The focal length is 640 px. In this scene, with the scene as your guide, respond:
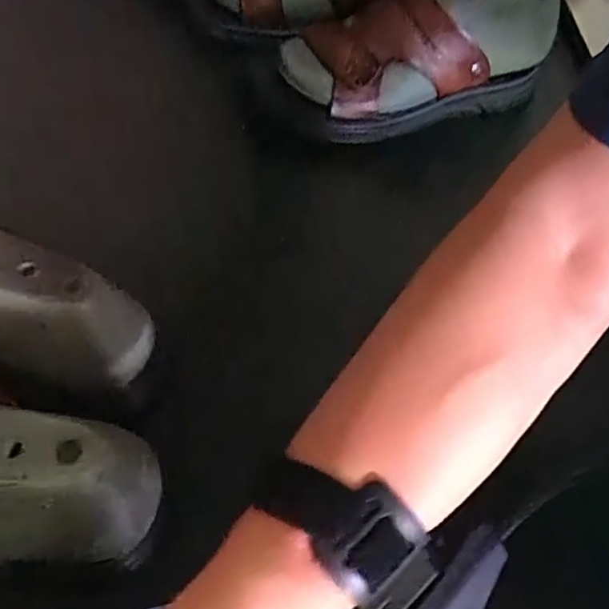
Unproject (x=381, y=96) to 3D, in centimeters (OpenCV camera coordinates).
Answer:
(7.1, -19.1, 57.9)

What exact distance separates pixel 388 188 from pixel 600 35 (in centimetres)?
41.5

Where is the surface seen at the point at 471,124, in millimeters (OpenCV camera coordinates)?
(171, -183, 641)

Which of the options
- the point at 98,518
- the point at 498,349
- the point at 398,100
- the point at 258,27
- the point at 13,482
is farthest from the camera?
the point at 258,27

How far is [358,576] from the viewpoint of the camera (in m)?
0.224

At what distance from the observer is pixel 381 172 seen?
0.642m

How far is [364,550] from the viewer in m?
0.223

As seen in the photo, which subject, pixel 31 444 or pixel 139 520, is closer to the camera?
pixel 31 444

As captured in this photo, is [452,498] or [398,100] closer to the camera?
[452,498]

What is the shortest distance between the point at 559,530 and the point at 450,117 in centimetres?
38.9

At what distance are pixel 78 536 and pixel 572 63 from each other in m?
0.625

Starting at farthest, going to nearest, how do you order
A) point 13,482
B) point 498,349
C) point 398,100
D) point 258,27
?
point 258,27 > point 398,100 > point 13,482 > point 498,349

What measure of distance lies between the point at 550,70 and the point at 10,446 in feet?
1.975

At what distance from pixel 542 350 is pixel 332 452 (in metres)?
0.093

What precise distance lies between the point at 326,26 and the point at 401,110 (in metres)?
0.104

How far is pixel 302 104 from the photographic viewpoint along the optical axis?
1.866 feet

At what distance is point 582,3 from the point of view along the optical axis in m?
0.815

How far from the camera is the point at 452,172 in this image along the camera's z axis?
67.2 centimetres

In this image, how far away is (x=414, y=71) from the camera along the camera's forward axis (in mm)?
579

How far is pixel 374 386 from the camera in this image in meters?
0.247

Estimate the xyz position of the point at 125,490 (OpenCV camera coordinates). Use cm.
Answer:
(-8.8, 9.2, 31.8)

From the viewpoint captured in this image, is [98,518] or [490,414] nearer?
[490,414]

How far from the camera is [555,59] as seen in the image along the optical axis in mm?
638
